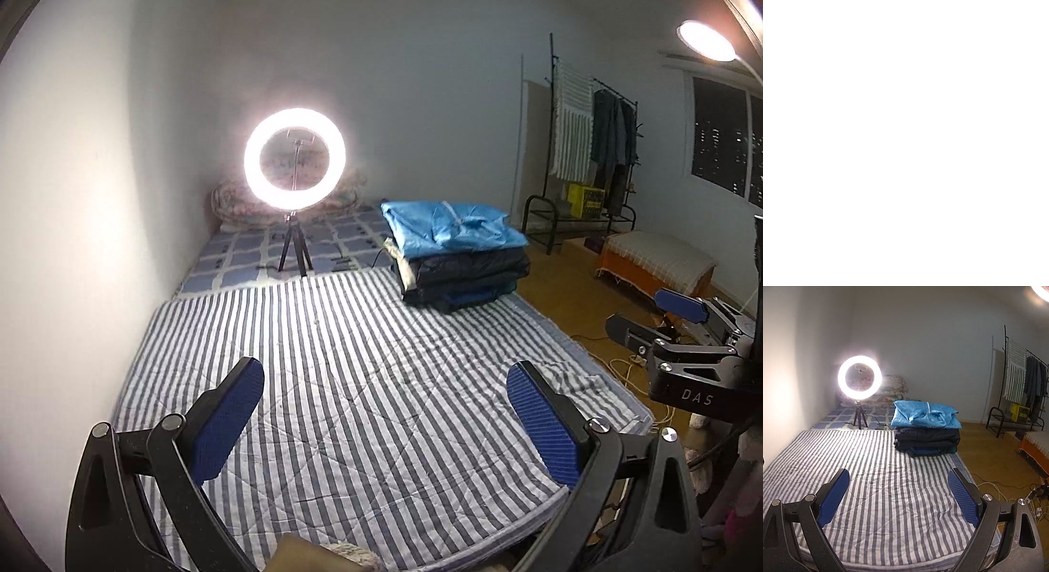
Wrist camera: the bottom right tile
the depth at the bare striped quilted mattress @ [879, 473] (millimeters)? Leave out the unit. 511
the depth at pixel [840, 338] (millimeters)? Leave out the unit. 1210
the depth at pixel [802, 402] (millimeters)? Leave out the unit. 770
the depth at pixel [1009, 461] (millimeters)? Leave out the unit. 1134
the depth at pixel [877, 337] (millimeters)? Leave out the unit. 1529
